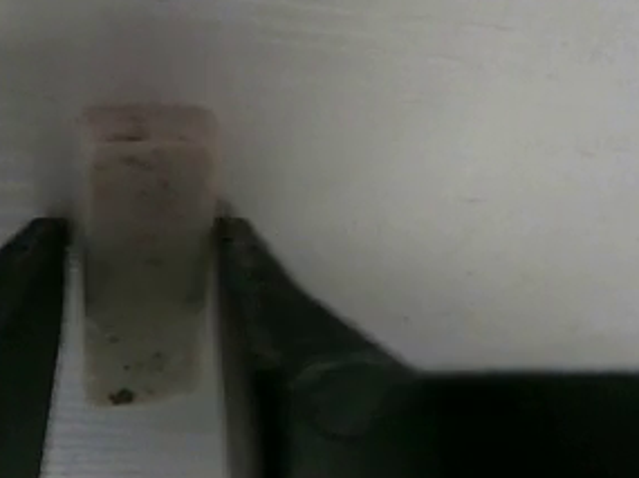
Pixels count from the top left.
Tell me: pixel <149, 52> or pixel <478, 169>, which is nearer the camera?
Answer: pixel <149, 52>
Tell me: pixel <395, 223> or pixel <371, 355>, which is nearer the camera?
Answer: pixel <371, 355>
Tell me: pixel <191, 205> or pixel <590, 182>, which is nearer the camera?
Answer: pixel <191, 205>
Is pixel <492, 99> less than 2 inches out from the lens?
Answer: no
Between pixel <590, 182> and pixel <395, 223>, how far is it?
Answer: 1.4 inches
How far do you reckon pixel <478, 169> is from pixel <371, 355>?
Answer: 2.8 inches
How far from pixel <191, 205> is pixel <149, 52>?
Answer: 1.0 inches
